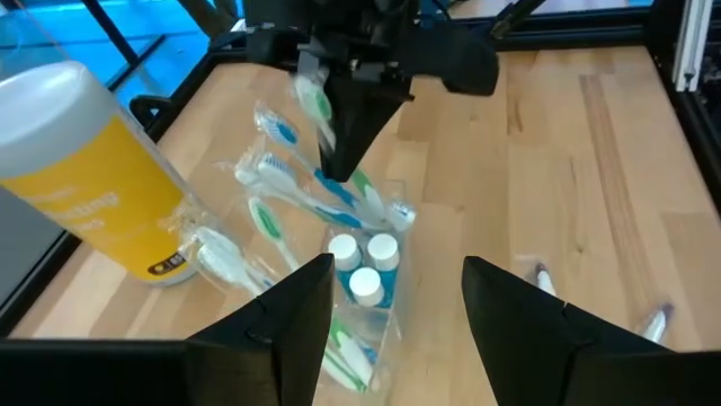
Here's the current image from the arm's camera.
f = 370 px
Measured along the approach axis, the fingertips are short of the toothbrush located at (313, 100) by 14.4 cm.
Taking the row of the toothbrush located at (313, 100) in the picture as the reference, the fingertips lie below it.
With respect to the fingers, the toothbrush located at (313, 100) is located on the left.
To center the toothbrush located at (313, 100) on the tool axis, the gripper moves 4.3 cm left and 3.9 cm up.
